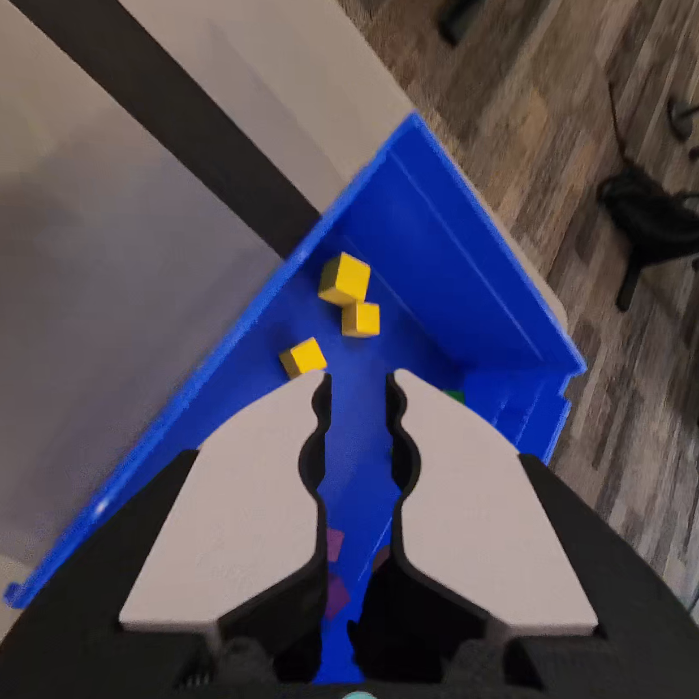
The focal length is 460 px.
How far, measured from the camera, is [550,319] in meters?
0.31

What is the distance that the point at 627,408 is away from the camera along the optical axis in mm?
1996

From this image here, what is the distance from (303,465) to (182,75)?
0.29m

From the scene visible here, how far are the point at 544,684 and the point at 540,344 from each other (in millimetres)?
307

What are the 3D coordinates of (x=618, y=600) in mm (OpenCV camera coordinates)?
(40, 37, 61)

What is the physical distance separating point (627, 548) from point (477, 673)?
3.5 cm

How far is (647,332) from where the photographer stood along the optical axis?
217.0 centimetres

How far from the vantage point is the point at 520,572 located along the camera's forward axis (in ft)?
0.21

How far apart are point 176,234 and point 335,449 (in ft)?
0.57

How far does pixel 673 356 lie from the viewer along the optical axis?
7.557 ft

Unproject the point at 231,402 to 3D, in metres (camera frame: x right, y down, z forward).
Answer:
(-0.073, 0.036, 0.287)

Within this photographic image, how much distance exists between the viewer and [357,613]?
305 millimetres

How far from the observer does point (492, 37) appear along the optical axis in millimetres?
1702

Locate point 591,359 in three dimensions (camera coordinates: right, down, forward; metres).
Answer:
(1.017, 0.060, 1.873)

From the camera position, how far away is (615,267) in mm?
2044

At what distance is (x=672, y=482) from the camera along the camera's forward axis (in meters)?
2.18
